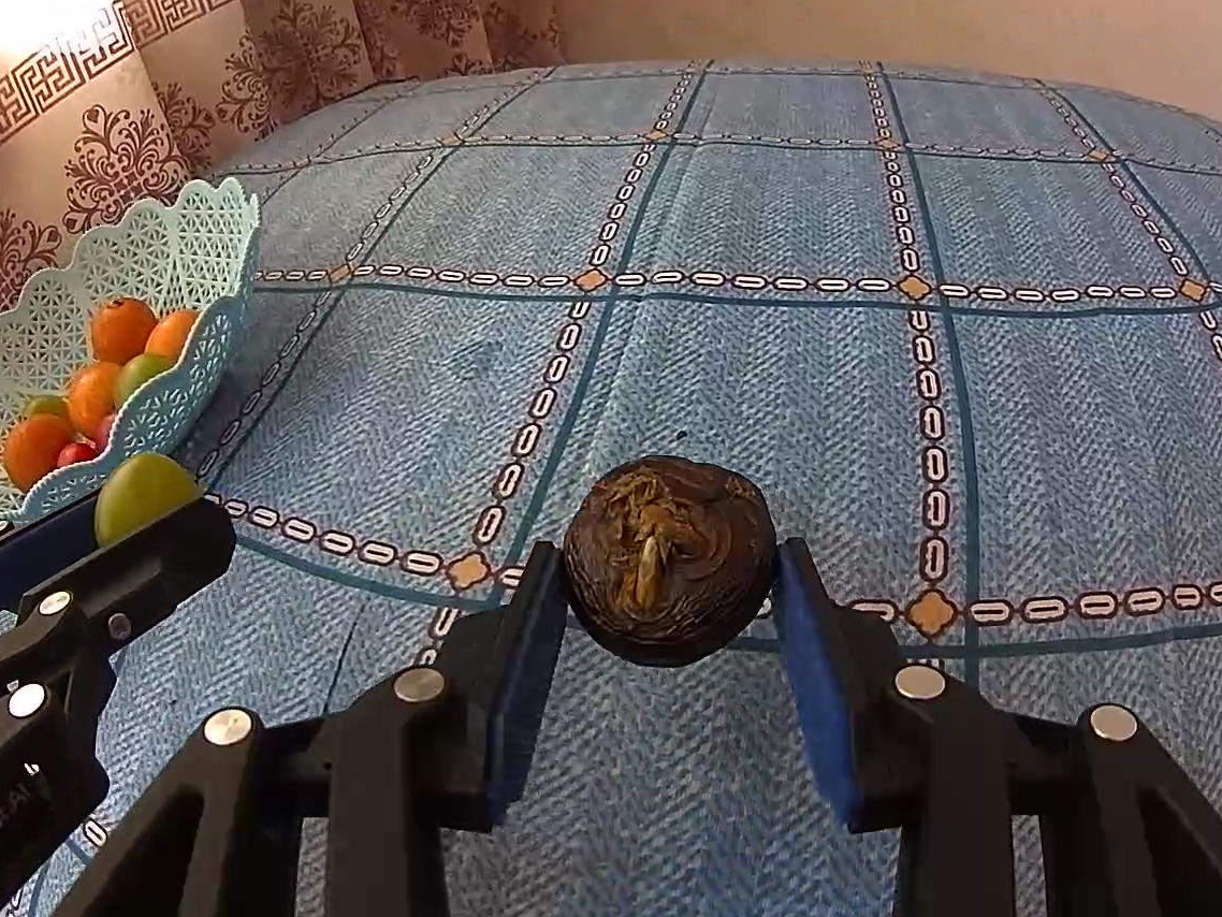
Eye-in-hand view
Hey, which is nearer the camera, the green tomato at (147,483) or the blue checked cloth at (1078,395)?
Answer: the green tomato
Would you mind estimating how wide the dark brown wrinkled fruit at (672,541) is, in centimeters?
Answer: 4cm
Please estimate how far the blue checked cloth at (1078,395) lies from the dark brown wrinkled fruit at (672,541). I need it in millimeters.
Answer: 165mm
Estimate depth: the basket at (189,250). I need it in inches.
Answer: 11in
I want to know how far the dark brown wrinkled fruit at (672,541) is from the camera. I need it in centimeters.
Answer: 11cm
